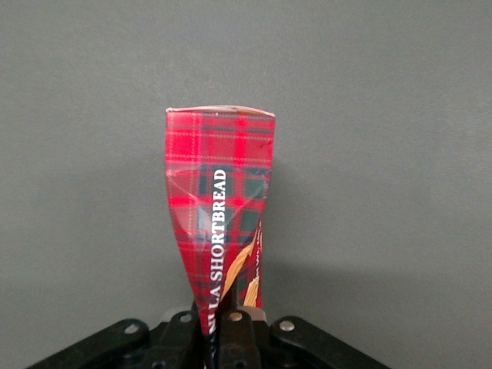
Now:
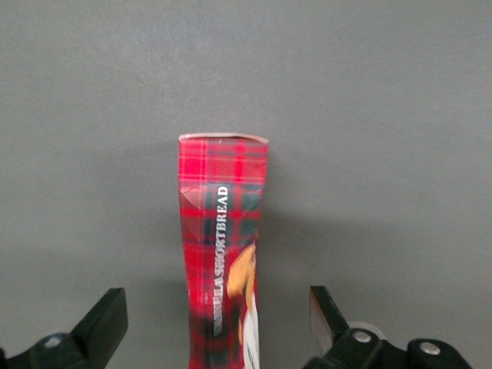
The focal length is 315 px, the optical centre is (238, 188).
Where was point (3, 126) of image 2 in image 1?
[8, 135]
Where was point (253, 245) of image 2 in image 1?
moved
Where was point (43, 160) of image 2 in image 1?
[43, 166]
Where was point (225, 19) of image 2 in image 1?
[216, 34]
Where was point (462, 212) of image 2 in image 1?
[455, 208]
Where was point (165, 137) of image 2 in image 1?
[161, 142]
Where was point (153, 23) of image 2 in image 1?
[150, 40]
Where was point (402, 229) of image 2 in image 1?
[397, 226]
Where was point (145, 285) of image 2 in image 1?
[140, 291]
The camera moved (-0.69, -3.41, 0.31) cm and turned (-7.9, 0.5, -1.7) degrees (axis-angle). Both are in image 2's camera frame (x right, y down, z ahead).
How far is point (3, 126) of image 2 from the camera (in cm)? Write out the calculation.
Same point in image 1: (8, 135)
Lens distortion: small
Corrected for the turn = (8, 135) rotated by (7.9, -0.5, 1.7) degrees = (-2, 81)
Disparity in y = 81 - 126 = -45 px
Pixels from centre = 81 - 188 = -107 px
Depth = (focal length * move down - pixels from centre * move ahead) / disparity = (315 * (-3.41) - (-107) * 0.31) / (-45) = (-1074.15 - (-33.17)) / (-45) = -1040.98 / (-45) = 23.1 cm
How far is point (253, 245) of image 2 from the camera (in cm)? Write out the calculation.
Same point in image 1: it moved, so can't triangulate
Estimated depth ≈ 17.0 cm
